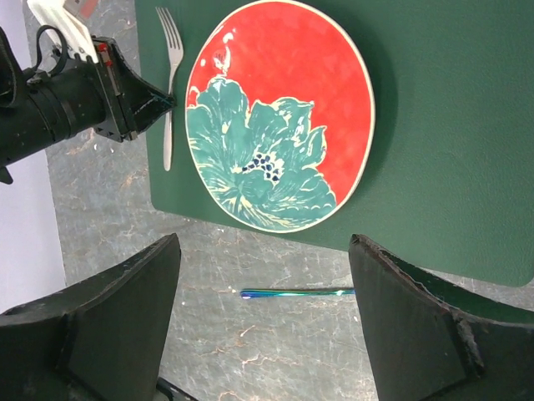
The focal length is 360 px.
Q: How far should I advance the hand so its fingertips are level with the silver fork seen at <172, 35> (centimetres)? Don't use digits.
A: Thirty-five centimetres.
Q: Am I, at my fingertips, closer than 40 centimetres to the rainbow-tinted spoon seen at <250, 292>? Answer yes or no.
A: Yes.
Q: Relative to the gripper, how far over to the left or right is the placemat seen at <469, 60> (centimetres)? Don't use digits.
A: Fifteen centimetres right.
Q: How far must you still advance to be level with the placemat seen at <469, 60> (centimetres)? Don't use digits.
A: Seventeen centimetres.
Q: Which direction, left or right, aligns the end effector with the silver fork seen at <172, 35>?
A: Left.
